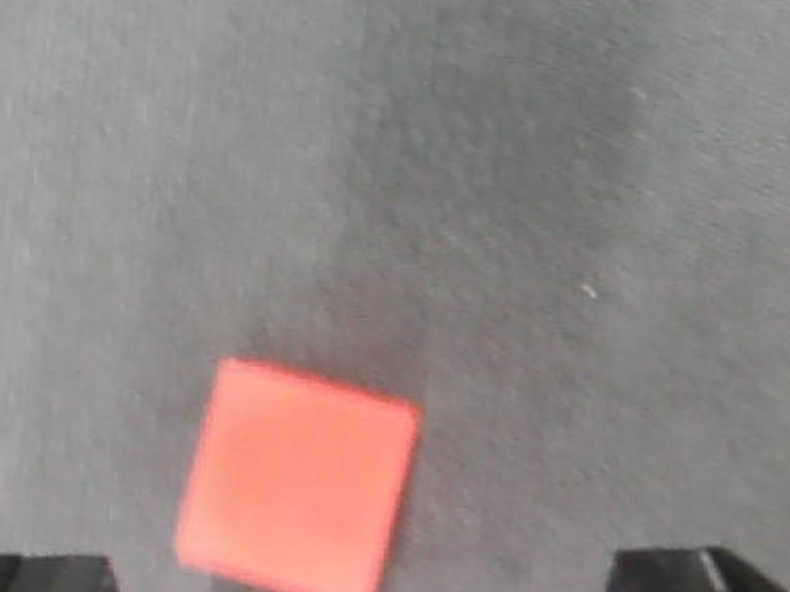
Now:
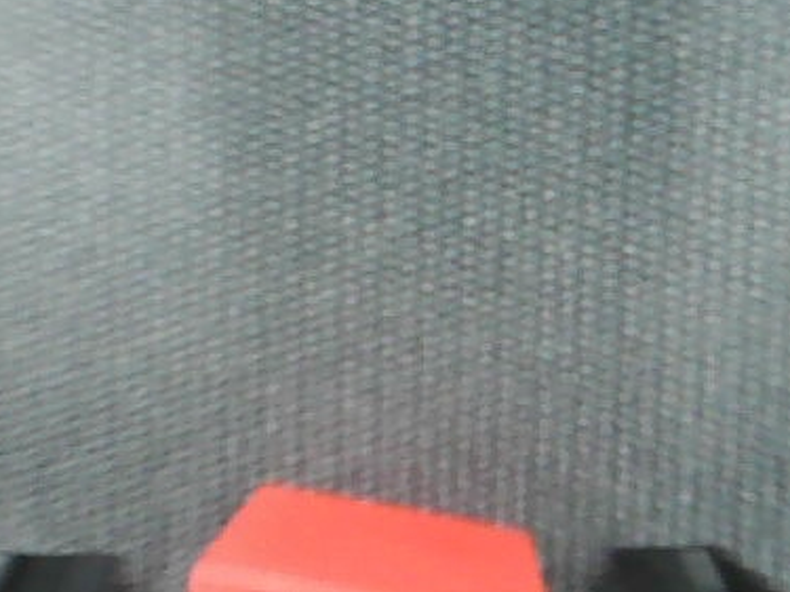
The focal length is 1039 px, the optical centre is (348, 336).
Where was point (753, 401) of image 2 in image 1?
[532, 335]
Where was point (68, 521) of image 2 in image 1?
[129, 376]
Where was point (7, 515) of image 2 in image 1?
[93, 369]
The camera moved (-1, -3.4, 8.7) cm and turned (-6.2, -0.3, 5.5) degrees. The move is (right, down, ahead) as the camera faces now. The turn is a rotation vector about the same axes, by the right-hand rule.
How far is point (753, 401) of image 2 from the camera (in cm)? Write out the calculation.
Same point in image 1: (532, 335)
Lens distortion: small
With the camera's turn undone = (532, 335) rotated by (6.2, 0.3, -5.5) degrees = (533, 204)
Parallax in x = 533 - 753 = -220 px
Pixels from centre = 533 - 348 = 185 px
Depth = (focal length * move right - pixels from centre * move ahead) / parallax = (1039 * (-1) - 185 * 8.7) / (-220) = (-1039 - 1609.5) / (-220) = -2648.5 / (-220) = 12.0 cm
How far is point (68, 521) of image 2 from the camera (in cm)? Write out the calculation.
Same point in image 1: (129, 376)
Lens distortion: small
With the camera's turn undone = (129, 376) rotated by (6.2, 0.3, -5.5) degrees = (134, 284)
Parallax in y = 284 - 521 = -237 px
Pixels from centre = 284 - 336 = -52 px
Depth = (focal length * move down - pixels from centre * move ahead) / parallax = (1039 * (-3.4) - (-52) * 8.7) / (-237) = (-3532.6 - (-452.4)) / (-237) = -3080.2 / (-237) = 13.0 cm
